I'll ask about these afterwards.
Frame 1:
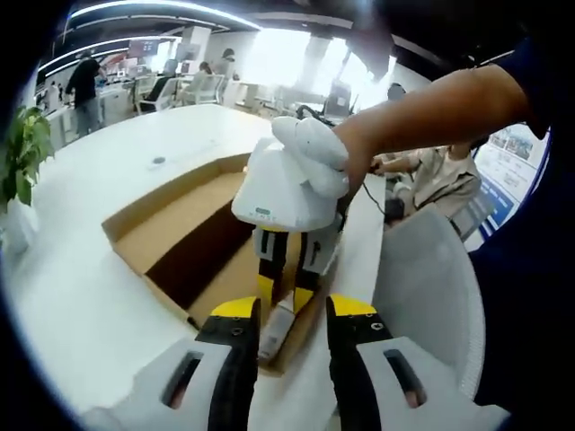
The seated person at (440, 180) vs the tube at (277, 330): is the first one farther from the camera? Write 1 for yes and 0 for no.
1
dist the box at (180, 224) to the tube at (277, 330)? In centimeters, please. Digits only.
17.5
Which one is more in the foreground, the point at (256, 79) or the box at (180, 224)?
box at (180, 224)
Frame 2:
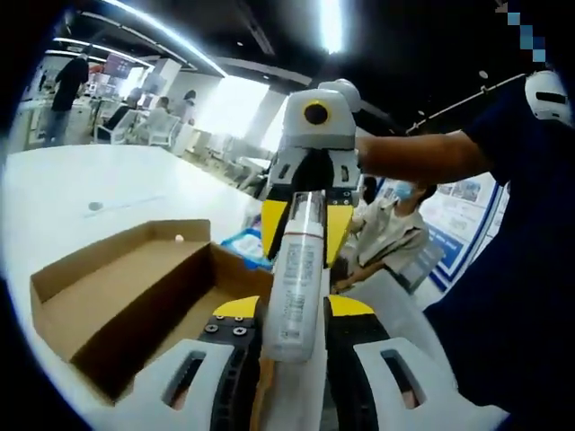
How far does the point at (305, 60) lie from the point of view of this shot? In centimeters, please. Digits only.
289.1
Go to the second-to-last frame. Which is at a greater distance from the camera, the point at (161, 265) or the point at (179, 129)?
point at (179, 129)
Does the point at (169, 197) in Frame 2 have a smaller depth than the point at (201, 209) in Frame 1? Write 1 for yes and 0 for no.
0
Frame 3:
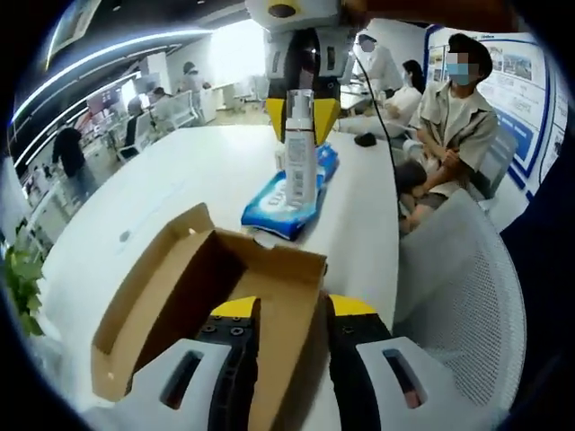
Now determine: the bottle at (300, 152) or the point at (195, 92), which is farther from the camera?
point at (195, 92)
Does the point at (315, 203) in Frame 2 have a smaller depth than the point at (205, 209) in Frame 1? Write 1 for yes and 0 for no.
1
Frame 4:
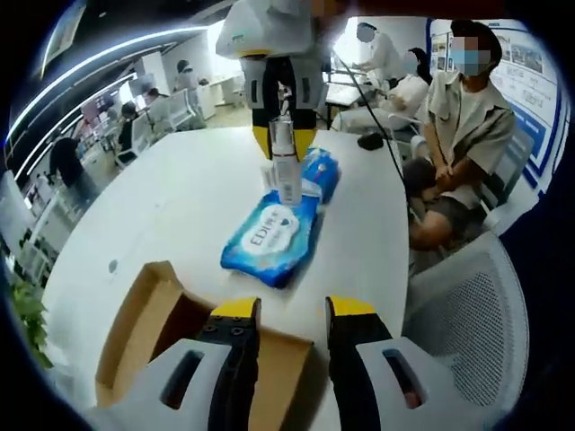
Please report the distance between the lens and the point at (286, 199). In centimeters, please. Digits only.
25.4
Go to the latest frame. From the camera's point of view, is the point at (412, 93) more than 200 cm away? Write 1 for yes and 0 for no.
0
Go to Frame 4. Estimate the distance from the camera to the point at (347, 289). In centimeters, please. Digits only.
25.9
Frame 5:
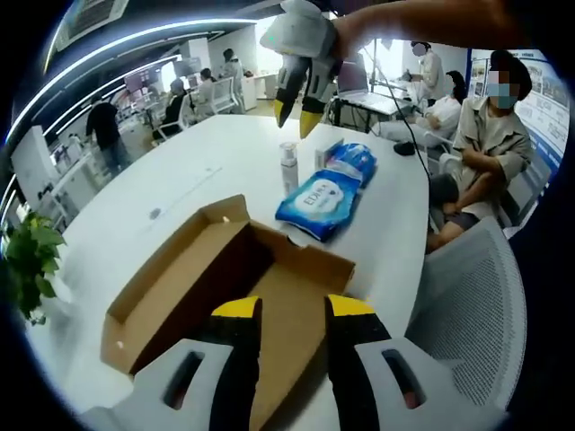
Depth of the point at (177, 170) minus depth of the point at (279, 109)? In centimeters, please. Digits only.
29.3
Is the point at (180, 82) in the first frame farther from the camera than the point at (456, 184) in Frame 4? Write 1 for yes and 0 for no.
1
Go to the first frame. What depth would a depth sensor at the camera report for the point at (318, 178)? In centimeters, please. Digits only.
10.3
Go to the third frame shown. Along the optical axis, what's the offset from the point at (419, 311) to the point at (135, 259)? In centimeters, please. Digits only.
8.5
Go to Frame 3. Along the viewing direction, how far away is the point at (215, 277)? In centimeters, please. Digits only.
24.6
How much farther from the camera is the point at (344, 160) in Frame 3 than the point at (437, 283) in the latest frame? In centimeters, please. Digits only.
29.8
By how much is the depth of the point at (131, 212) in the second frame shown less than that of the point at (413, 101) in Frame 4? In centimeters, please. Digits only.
73.6
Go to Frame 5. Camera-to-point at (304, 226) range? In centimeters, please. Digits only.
32.4
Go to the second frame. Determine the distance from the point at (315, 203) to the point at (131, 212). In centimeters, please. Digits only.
46.9
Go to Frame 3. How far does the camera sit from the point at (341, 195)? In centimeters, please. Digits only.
42.0
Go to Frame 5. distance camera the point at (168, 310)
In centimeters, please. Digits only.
16.8
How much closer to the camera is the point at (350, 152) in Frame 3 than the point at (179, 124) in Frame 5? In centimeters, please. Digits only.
137.8
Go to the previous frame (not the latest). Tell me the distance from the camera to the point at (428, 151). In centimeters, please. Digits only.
71.6
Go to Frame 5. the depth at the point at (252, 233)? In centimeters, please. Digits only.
26.7
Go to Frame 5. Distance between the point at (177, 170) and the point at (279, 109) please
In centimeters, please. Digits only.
48.5
